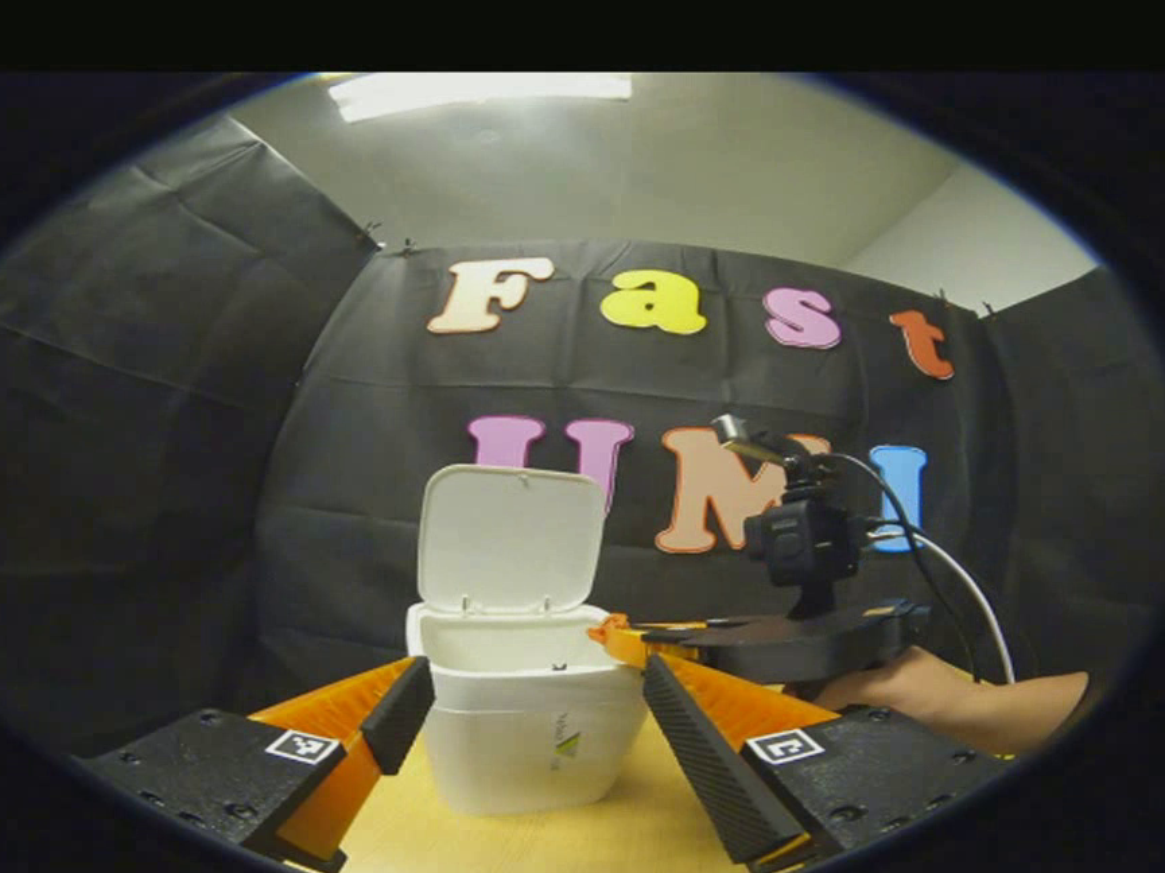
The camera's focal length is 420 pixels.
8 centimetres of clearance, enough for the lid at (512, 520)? Nope
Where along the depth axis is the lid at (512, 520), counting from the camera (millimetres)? Approximately 434 millimetres
